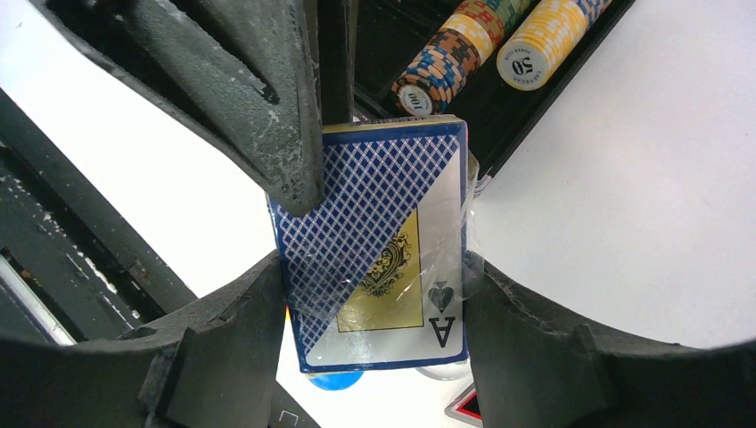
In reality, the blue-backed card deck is 6.1 centimetres wide.
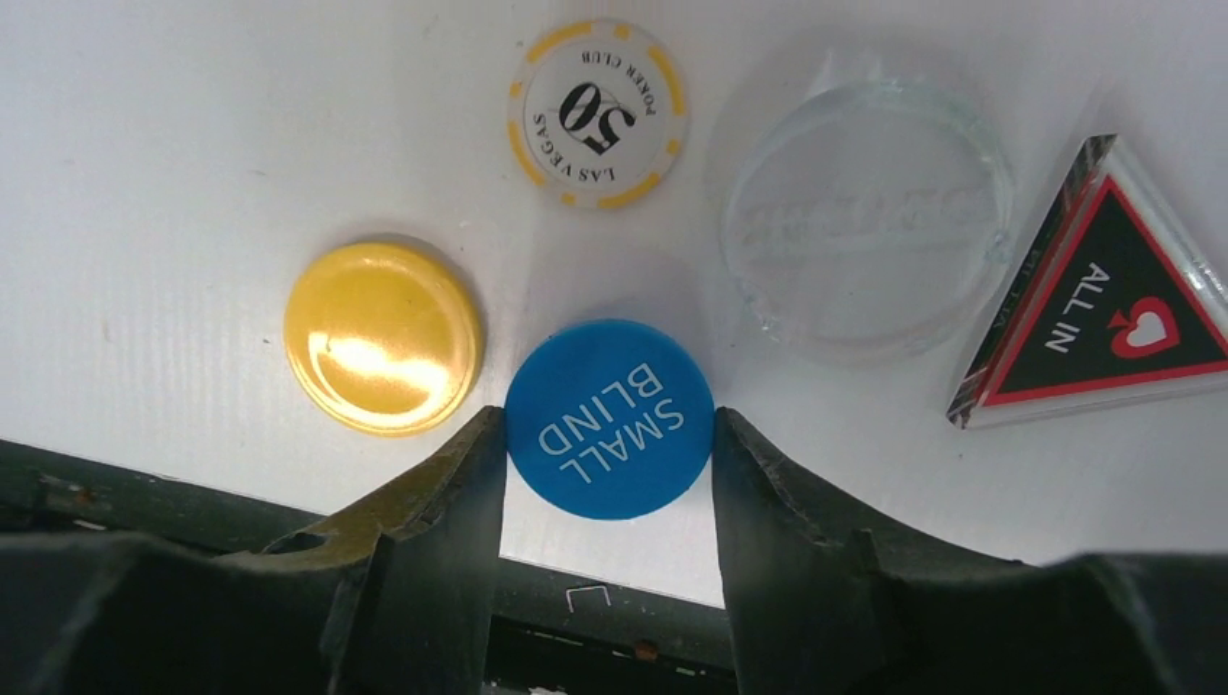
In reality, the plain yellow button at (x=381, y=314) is 5.1 centimetres wide.
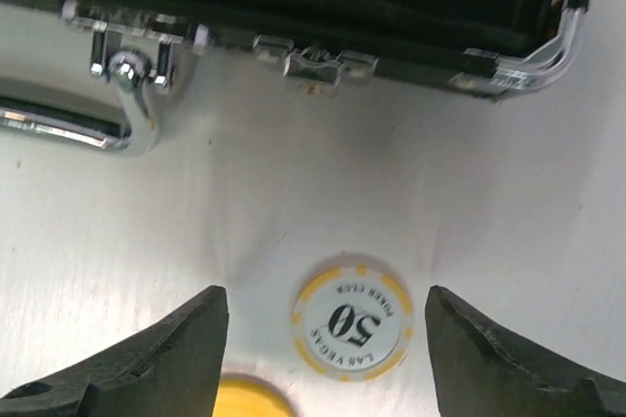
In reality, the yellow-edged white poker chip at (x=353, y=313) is 4.0 centimetres wide.
